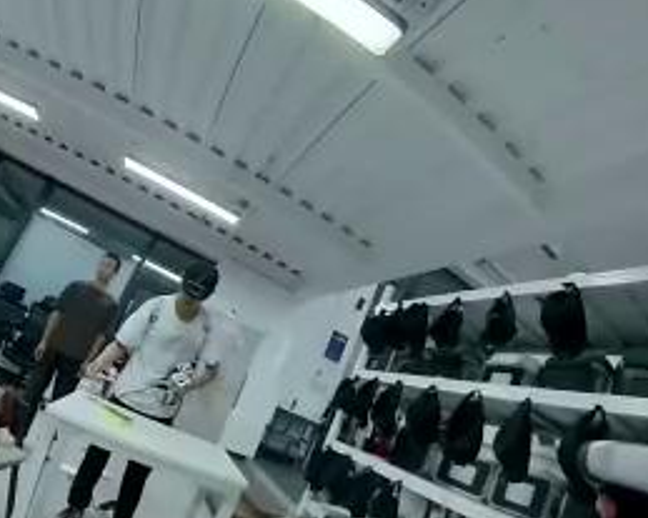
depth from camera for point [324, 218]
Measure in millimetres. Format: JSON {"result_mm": 3808}
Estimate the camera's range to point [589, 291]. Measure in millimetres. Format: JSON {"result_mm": 1198}
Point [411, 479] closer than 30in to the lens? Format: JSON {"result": false}
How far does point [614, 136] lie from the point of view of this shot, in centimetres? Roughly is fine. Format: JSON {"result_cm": 174}
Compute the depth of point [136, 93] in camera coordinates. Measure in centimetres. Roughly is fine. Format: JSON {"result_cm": 297}
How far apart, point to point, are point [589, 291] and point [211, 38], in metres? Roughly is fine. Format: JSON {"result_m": 2.45}
